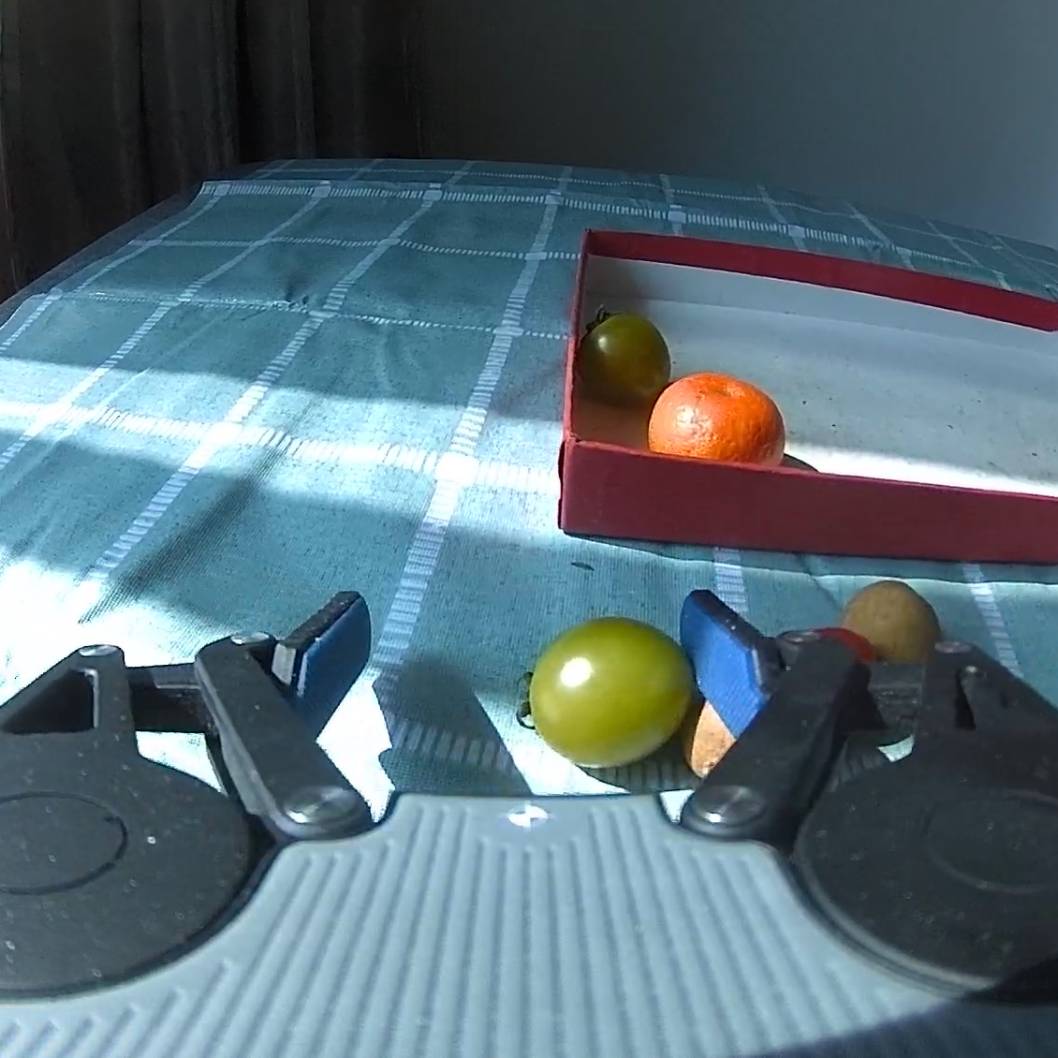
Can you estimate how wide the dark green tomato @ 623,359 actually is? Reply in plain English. The width of the dark green tomato @ 623,359 is 3 cm.
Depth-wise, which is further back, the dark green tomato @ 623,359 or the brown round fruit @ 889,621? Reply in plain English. Of the two, the dark green tomato @ 623,359 and the brown round fruit @ 889,621, the farther is the dark green tomato.
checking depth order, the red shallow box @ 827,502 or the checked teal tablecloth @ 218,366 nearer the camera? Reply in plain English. For the red shallow box @ 827,502 versus the checked teal tablecloth @ 218,366, closer to the camera is the red shallow box.
